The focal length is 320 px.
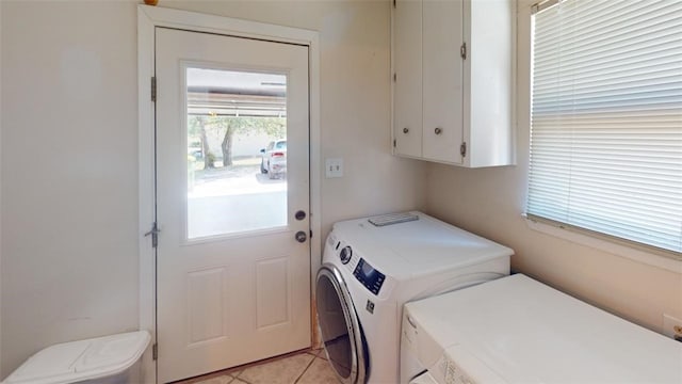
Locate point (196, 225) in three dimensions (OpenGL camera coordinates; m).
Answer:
(-0.80, -0.19, -1.77)

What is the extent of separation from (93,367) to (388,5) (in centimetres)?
252

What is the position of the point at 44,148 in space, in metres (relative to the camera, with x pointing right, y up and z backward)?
(-1.37, 0.20, -1.48)

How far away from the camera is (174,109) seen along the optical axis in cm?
166

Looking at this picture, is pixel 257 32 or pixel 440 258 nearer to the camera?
pixel 440 258

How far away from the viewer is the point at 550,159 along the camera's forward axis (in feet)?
4.79

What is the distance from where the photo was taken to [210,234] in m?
1.80

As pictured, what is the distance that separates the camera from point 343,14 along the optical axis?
199cm

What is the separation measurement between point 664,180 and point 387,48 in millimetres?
1590

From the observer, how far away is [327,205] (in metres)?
2.05

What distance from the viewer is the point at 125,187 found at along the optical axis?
1614mm

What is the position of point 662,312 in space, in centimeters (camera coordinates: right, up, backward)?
(113, -42, -113)

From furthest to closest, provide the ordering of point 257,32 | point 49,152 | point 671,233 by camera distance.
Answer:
1. point 257,32
2. point 49,152
3. point 671,233

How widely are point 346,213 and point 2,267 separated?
1.72 metres

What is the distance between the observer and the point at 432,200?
90.7 inches

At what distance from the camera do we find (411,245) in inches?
62.5

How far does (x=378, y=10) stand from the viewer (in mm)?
2082

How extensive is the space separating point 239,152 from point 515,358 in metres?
1.57

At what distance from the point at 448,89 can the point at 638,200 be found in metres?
0.89

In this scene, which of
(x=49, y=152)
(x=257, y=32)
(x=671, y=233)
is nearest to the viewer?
(x=671, y=233)

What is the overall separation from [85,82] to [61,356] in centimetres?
127

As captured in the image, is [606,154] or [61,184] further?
[61,184]

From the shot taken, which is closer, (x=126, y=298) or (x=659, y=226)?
(x=659, y=226)
